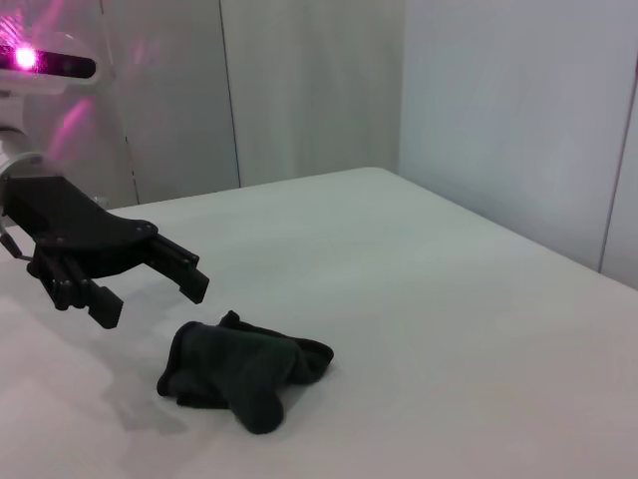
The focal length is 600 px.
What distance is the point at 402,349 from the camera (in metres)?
0.475

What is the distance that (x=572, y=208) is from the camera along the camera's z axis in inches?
25.83

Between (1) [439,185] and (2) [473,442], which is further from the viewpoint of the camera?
(1) [439,185]

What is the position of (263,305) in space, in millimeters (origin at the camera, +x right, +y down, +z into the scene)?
(-56, 58, 542)

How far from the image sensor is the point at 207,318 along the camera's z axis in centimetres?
52.4

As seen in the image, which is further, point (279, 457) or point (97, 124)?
point (97, 124)

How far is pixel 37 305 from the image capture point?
55.3 cm

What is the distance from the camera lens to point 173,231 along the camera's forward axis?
2.317ft

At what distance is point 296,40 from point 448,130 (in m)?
0.655

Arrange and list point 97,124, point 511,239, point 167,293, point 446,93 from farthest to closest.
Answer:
point 97,124
point 446,93
point 511,239
point 167,293

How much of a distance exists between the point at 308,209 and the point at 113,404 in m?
0.393

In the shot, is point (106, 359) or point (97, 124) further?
point (97, 124)

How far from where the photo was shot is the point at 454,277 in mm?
586

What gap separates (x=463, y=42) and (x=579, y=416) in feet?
1.707

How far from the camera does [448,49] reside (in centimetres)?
80.0

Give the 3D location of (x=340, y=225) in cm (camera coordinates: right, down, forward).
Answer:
(1.7, -1.9, 71.3)

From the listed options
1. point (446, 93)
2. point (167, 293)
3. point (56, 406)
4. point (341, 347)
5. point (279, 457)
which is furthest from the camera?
point (446, 93)

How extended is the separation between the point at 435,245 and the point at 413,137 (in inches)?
11.82

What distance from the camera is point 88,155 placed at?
67.46 inches

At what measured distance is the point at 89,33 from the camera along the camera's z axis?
159.3cm

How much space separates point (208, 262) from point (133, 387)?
20.5cm

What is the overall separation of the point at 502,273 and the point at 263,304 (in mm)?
235

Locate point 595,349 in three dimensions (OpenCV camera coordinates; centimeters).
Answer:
(20.9, 8.4, 47.2)
